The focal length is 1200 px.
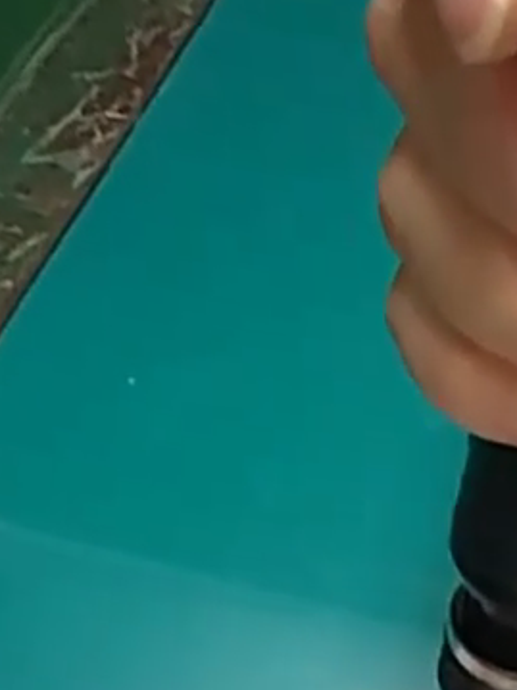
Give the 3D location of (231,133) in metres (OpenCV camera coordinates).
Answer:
(-0.010, -0.086, 0.512)

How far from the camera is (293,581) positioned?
357 mm

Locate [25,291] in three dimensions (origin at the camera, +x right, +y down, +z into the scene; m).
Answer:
(-0.080, -0.018, 0.436)

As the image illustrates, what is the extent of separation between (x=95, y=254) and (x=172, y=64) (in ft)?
0.359

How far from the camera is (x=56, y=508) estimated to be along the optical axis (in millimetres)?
370

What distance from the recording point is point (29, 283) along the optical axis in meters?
0.438

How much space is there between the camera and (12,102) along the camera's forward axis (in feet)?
1.658

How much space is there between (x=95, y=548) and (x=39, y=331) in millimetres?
97

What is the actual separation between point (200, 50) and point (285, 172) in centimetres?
7.0

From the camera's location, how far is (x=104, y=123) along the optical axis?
0.492 m

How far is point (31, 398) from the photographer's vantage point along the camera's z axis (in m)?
0.406

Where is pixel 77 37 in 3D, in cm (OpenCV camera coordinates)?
(-7.3, -12.5, 52.6)

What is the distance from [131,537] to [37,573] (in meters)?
0.029

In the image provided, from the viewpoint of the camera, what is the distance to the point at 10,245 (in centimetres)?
44.8

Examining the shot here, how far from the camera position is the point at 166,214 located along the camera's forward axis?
470mm

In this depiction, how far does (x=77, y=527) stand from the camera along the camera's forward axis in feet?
1.196

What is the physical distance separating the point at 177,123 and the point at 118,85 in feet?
0.099

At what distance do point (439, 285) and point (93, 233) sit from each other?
0.315m
